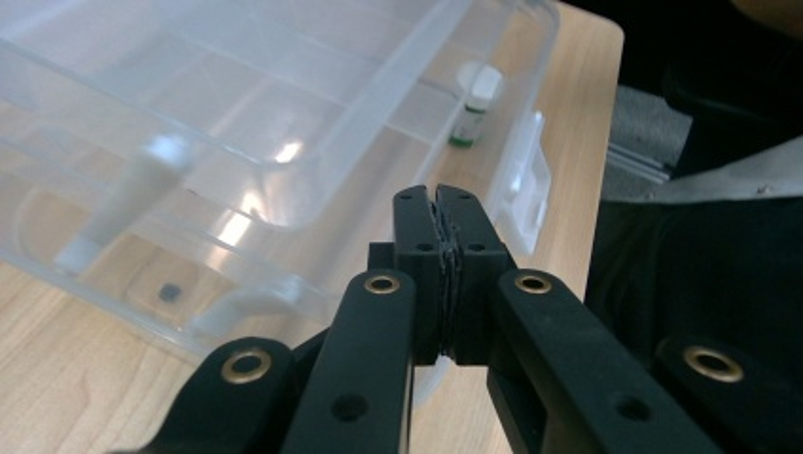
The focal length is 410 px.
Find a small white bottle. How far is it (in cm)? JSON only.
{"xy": [485, 84], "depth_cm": 30.8}
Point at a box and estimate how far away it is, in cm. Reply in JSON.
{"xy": [222, 127], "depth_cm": 31.5}
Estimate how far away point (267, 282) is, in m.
0.26
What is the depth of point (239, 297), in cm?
24.9
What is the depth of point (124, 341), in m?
0.23
